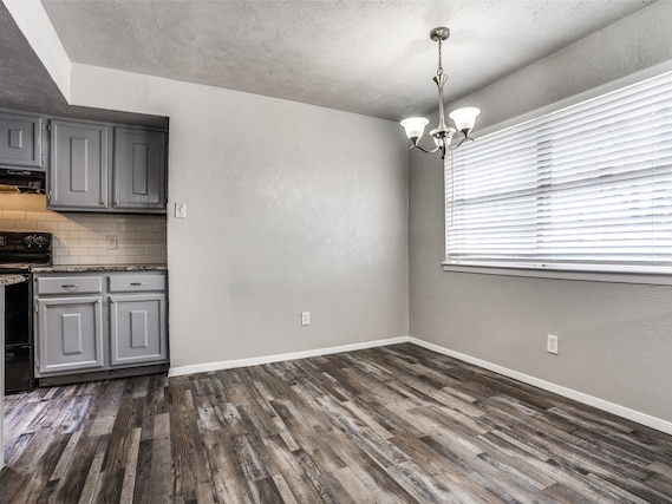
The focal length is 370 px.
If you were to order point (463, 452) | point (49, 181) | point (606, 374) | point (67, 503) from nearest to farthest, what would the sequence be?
point (67, 503) → point (463, 452) → point (606, 374) → point (49, 181)

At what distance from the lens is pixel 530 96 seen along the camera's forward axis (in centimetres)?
279

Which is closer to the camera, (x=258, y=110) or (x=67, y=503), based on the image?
(x=67, y=503)

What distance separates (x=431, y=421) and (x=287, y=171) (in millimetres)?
2435

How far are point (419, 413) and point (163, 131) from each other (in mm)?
3118

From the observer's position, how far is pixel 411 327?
4.07 meters

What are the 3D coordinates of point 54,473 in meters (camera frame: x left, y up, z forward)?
(1.30, -1.03, 1.71)

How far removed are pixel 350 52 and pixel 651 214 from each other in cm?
217

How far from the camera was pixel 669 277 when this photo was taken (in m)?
2.00

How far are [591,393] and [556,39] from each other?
2.36 metres

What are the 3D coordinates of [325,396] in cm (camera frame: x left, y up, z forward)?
(7, -102, 260)

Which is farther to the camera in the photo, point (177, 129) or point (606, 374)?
point (177, 129)

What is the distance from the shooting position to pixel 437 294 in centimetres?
369

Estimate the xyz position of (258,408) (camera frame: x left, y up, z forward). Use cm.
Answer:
(51, -102, 239)

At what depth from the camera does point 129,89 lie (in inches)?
116

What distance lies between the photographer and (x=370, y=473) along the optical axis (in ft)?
5.53

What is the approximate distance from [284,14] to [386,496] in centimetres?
260

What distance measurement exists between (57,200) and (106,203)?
0.34 m

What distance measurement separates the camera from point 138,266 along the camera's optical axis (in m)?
3.09

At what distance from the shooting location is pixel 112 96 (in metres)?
2.90

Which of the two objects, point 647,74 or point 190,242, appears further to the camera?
point 190,242

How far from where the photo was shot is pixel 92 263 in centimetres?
336

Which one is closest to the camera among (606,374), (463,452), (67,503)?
(67,503)
